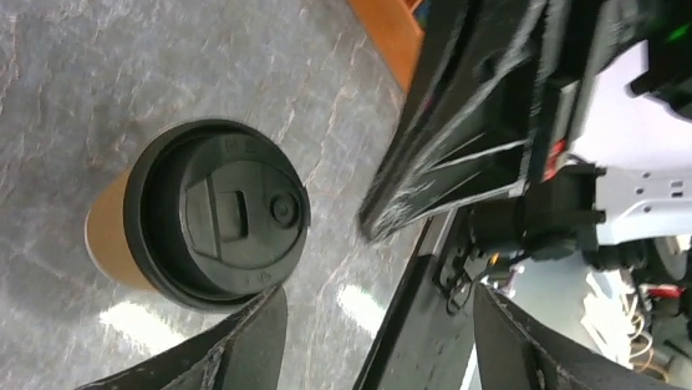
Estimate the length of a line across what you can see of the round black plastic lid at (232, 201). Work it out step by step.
Real size ≈ 8.1 cm
Endpoints: (135, 256), (293, 168)
Apparent size = √((293 - 135)² + (256 - 168)²) = 181 px
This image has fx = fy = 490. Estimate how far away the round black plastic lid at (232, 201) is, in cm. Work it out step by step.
Distance from the camera = focal length · real size / apparent size = 490 · 8.1 / 181 = 21.9 cm
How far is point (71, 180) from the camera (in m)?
0.262
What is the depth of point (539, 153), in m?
0.214
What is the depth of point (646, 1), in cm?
22.1
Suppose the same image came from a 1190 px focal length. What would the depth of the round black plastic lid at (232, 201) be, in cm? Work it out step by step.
Distance from the camera = focal length · real size / apparent size = 1190 · 8.1 / 181 = 53.3 cm
